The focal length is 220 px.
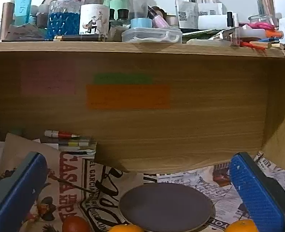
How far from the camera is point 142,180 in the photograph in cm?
56.2

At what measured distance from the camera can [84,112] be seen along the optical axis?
531 millimetres

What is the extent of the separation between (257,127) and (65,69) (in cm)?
56.5

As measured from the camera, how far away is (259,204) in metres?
0.079

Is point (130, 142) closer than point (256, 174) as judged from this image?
No

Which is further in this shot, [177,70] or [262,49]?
[177,70]

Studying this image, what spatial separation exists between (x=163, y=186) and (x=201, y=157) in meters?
0.150

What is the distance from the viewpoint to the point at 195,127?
58.1cm

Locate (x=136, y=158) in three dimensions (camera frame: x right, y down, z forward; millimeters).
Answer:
(-16, 112, 575)

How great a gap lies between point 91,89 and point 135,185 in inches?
10.41

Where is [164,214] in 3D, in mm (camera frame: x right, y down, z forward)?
(46, 203, 424)

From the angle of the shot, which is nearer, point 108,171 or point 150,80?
point 108,171

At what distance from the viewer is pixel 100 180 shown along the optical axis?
466 millimetres

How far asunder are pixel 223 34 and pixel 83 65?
32.9 cm

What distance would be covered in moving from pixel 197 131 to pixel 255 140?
0.673 feet

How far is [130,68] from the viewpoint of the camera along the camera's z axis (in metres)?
0.524

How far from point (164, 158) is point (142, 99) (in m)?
0.172

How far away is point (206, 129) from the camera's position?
587 millimetres

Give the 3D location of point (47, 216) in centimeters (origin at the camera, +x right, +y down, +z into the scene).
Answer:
(-18.9, 20.8, 38.8)

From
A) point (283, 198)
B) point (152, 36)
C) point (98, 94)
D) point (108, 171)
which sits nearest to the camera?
point (283, 198)

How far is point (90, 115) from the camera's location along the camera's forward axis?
0.535m

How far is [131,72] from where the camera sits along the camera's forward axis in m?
0.527

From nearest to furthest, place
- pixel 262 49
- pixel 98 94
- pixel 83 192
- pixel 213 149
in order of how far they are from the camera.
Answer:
1. pixel 262 49
2. pixel 83 192
3. pixel 98 94
4. pixel 213 149
